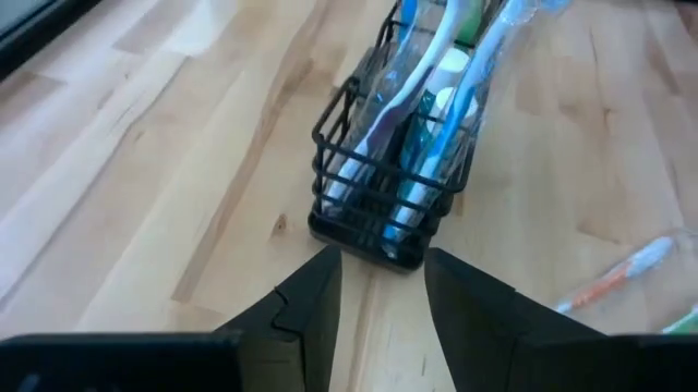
Query: What's the straight distance from the surface at (460, 356) over to the surface at (553, 325)? Answer in a sentence.
Result: I get 26 millimetres.
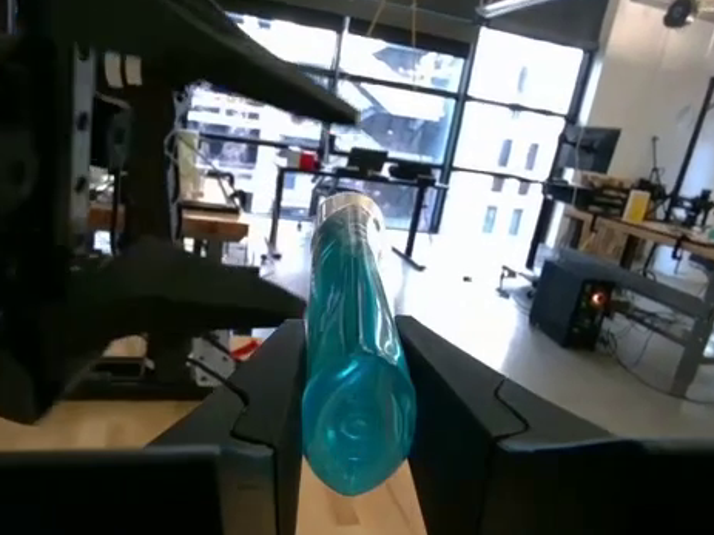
Query: What's the straight distance from the surface at (424, 121) over to the surface at (494, 341)? Answer in a sentence.
Result: I get 2279 millimetres.
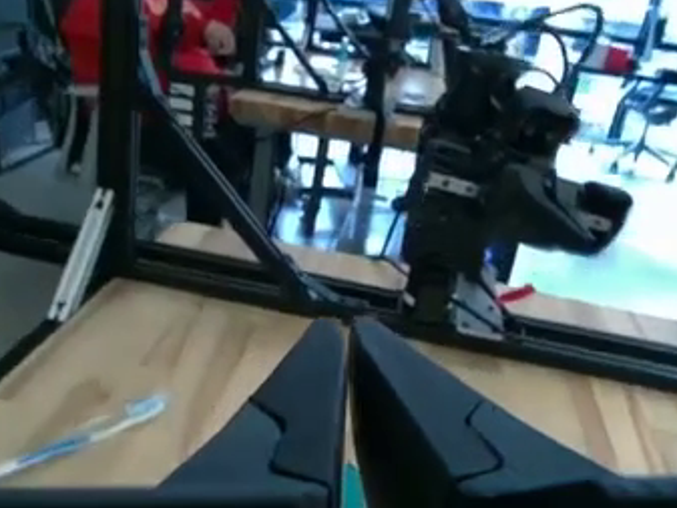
Query: What's the straight distance from the surface at (43, 374) over to the surface at (450, 362)? Answer in a sentence.
Result: I get 396 millimetres.
